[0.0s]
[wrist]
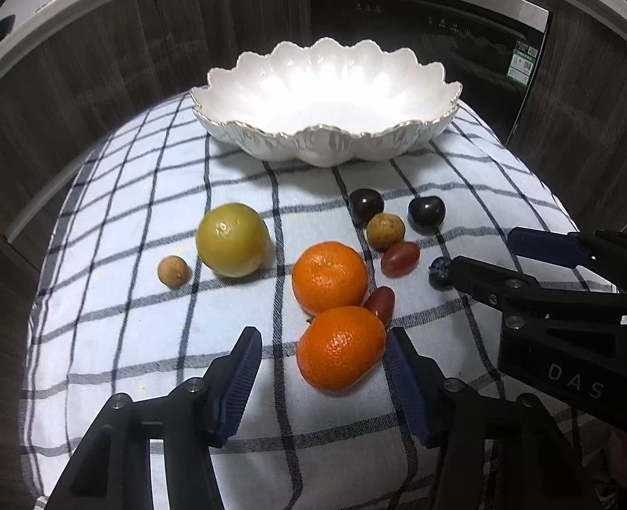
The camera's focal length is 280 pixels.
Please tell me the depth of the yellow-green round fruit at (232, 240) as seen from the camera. 157 mm
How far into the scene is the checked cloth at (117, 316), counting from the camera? 169 mm
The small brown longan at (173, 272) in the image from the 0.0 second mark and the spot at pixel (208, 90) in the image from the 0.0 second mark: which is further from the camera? the spot at pixel (208, 90) in the image from the 0.0 second mark
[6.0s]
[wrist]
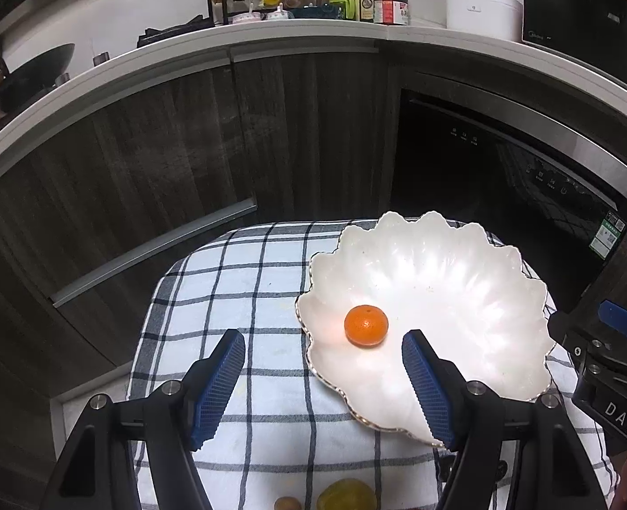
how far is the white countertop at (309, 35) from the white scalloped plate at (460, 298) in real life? 540 mm
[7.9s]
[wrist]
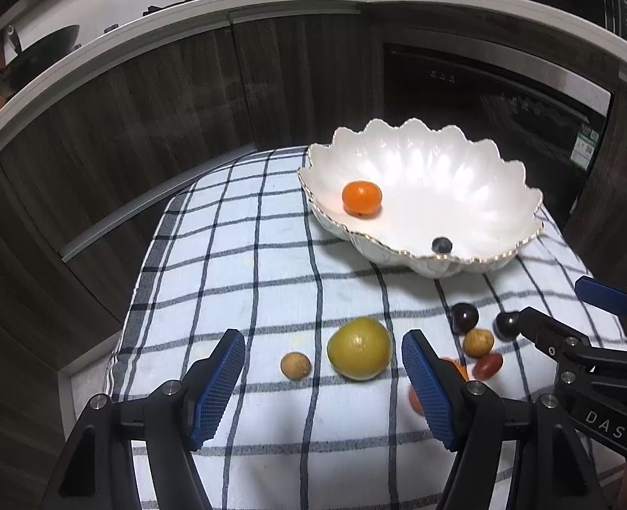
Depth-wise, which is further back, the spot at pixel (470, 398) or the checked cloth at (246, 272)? the checked cloth at (246, 272)
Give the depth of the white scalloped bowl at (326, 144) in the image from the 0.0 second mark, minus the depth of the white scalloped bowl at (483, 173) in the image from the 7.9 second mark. -140 mm
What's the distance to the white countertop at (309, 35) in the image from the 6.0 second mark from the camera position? 415 mm
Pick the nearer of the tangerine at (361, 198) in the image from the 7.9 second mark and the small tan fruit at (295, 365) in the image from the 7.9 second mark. the small tan fruit
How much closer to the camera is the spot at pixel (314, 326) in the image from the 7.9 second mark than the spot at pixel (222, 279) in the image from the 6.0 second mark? 133 mm
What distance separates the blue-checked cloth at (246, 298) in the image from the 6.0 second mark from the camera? 344 mm
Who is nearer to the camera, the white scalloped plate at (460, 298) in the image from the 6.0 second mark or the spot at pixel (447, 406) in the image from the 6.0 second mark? the spot at pixel (447, 406) in the image from the 6.0 second mark
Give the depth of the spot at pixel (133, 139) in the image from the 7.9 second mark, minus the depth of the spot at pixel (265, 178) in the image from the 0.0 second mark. 213 mm
